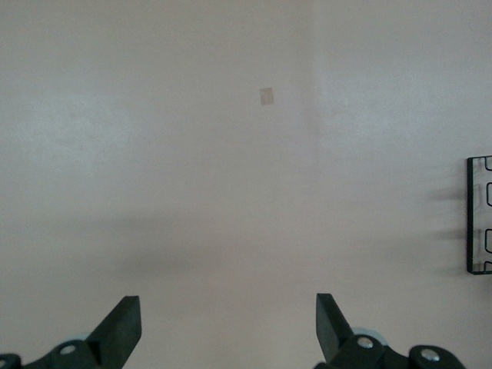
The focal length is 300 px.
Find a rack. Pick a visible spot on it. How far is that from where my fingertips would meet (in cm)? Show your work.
Where the fingertips would meet: pixel (229, 300), depth ≈ 16.4 cm
Rack: pixel (479, 165), depth ≈ 55.3 cm
Forward = object depth - fingertip depth = 55.3 - 16.4 = 38.9 cm
Right of the fingertips ≈ 44.3 cm
Down from the fingertips ≈ -10.4 cm
Straight-line distance = sqrt(forward^2 + right^2 + down^2) = sqrt(38.9^2 + 44.3^2 + (-10.4)^2) = 59.9 cm
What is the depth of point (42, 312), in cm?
59.5
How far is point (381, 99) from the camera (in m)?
0.544
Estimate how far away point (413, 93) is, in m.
0.542
